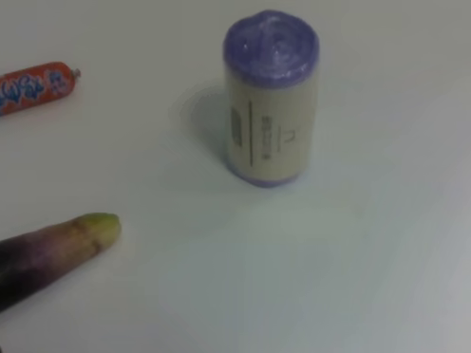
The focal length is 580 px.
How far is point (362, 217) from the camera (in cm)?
44.5
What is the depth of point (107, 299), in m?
0.401
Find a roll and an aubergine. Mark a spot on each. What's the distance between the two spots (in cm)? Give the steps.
Roll: pixel (270, 100), depth ≈ 36.8 cm
Aubergine: pixel (44, 256), depth ≈ 38.2 cm
Gap in the image plane ≈ 17.8 cm
Depth gap = 38.2 − 36.8 = 1.4 cm
Total distance = √(gap in the image plane² + depth gap²) = √(17.8² + 1.4²) = 17.9 cm
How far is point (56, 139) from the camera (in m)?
0.475
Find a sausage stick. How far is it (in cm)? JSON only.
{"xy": [19, 90], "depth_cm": 47.1}
